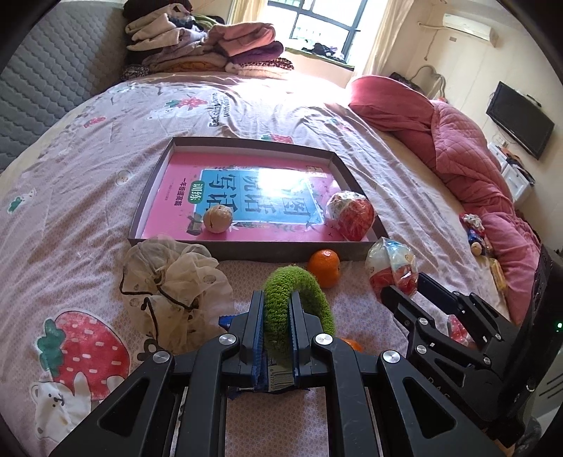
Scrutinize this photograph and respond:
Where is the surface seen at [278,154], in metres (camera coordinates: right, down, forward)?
(0.001, -0.156, 0.369)

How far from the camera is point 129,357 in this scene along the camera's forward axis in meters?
0.129

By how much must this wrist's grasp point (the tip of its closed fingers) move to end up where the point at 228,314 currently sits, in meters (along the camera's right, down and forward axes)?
(-0.035, 0.018, 0.017)

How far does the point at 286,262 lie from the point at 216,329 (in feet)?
0.376

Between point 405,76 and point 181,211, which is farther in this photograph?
point 405,76

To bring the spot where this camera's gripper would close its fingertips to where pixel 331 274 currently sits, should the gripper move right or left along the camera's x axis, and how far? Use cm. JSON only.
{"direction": "right", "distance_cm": 5.3}

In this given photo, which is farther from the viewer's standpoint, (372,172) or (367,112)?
(367,112)

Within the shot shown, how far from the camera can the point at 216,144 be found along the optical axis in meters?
0.334

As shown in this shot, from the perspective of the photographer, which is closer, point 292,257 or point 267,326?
point 267,326

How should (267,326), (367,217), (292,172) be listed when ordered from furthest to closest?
(292,172), (367,217), (267,326)

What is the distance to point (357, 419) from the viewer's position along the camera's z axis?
4.0 cm

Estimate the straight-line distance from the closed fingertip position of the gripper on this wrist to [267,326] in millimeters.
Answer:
28

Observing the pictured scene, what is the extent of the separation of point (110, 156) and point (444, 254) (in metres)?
0.631

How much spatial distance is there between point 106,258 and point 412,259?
1.009ft

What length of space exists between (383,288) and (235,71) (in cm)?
120.4

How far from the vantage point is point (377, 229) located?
27.4 cm

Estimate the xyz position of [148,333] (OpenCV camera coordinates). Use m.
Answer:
(-0.102, 0.073, 0.139)

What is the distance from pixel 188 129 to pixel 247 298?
37.0 cm

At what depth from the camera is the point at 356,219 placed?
24.4 cm

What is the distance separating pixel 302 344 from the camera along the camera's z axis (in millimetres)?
75

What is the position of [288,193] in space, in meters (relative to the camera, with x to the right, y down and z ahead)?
(0.015, -0.068, 0.310)

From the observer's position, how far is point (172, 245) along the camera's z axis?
16.4cm

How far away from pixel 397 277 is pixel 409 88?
36.42 inches

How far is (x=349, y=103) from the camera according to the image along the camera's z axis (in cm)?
75.6

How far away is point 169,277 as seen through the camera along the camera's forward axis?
0.143 m

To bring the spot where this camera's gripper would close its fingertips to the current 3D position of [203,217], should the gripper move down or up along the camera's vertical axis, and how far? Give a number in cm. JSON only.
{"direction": "up", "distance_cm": 6.1}

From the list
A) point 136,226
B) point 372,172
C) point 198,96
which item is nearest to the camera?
point 136,226
